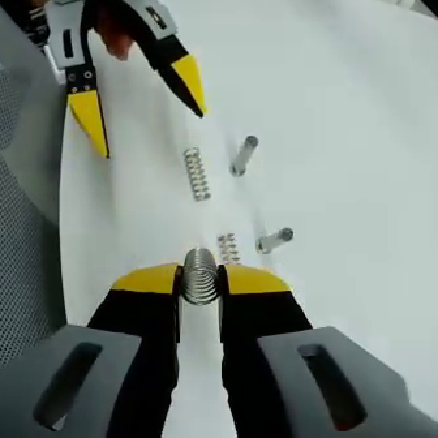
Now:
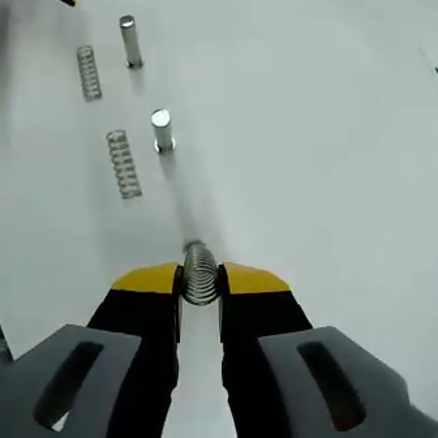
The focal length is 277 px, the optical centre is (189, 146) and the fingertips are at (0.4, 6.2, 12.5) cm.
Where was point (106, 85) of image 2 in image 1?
[212, 188]
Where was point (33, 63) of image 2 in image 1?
[138, 152]
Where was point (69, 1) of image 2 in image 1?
[197, 111]
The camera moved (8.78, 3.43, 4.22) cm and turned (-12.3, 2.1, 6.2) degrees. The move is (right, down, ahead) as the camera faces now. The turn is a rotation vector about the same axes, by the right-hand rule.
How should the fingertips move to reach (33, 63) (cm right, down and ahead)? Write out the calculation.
Same point in image 1: (138, 152)
Lens distortion: too large to triangulate
Estimated depth: about 23.9 cm
Right of the camera: about -15.8 cm
Down from the camera: about -8.5 cm
Offset = (right, down, depth) - fingertips = (-15.8, -8.5, 23.9) - (0.4, 6.2, 12.5) = (-16.2, -14.7, 11.4) cm
Between the fingers? no
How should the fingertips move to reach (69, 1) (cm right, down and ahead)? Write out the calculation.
Same point in image 1: (197, 111)
Lens distortion: too large to triangulate
Estimated depth: about 17.9 cm
Right of the camera: about -9.3 cm
Down from the camera: about -11.2 cm
Offset = (right, down, depth) - fingertips = (-9.3, -11.2, 17.9) - (0.4, 6.2, 12.5) = (-9.7, -17.4, 5.4) cm
Between the fingers? no
